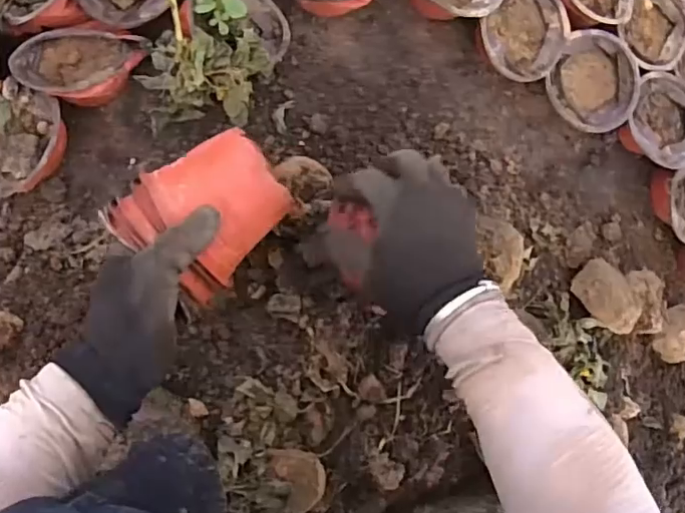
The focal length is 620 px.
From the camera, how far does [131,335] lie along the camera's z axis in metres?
0.333

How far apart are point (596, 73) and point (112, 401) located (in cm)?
53.3

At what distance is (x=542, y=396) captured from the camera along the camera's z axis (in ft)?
1.154

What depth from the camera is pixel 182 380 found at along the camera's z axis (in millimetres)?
506

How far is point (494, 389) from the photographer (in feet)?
1.194

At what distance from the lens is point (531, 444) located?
33.7 centimetres

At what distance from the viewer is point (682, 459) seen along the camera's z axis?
62.2 centimetres

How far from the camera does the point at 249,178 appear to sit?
38.2cm

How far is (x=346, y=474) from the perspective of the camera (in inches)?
21.83

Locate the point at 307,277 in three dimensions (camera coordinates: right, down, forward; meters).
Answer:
(-0.029, 0.018, 0.525)

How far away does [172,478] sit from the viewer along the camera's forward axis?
283 millimetres

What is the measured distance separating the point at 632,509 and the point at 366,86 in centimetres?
42.0

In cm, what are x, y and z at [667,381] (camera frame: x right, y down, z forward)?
(39.5, 13.9, 66.5)

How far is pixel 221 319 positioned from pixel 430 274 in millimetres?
203

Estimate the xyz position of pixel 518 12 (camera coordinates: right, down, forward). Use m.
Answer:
(0.168, -0.240, 0.550)
